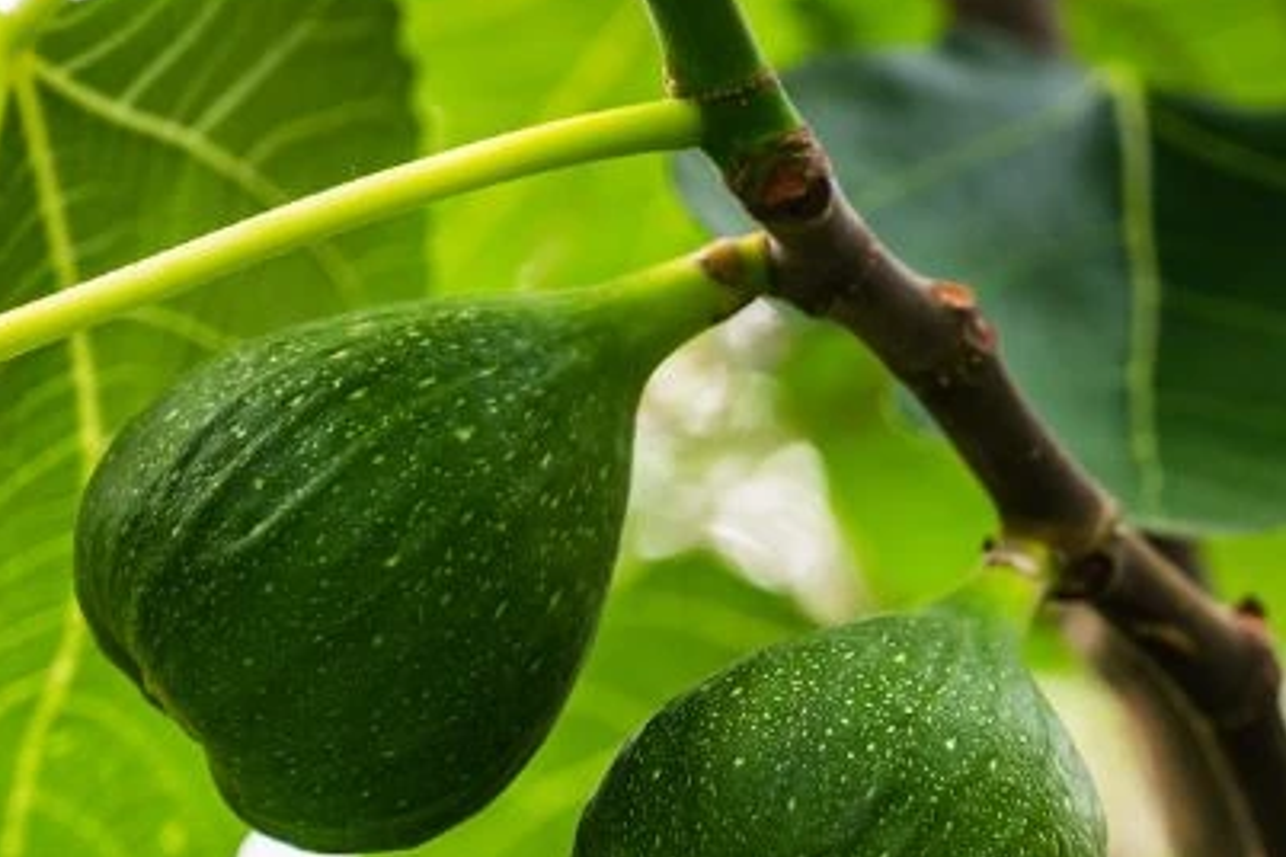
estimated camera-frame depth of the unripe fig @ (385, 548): 34.1 centimetres.
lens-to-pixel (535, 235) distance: 57.0 centimetres.
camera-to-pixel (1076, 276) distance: 47.5 centimetres.
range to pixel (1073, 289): 47.3 centimetres.
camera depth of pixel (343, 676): 34.1 centimetres.
